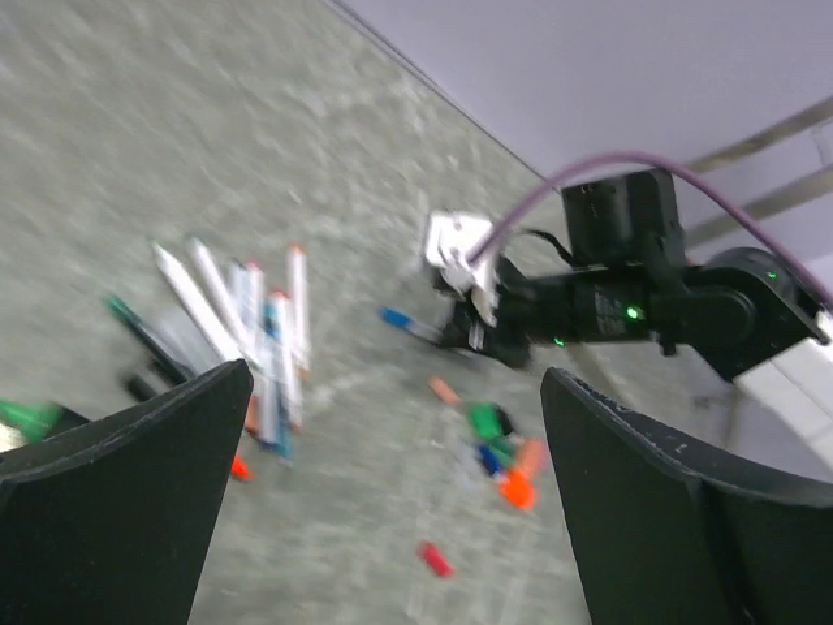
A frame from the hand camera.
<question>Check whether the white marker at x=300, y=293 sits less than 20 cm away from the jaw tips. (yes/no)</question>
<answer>No.</answer>
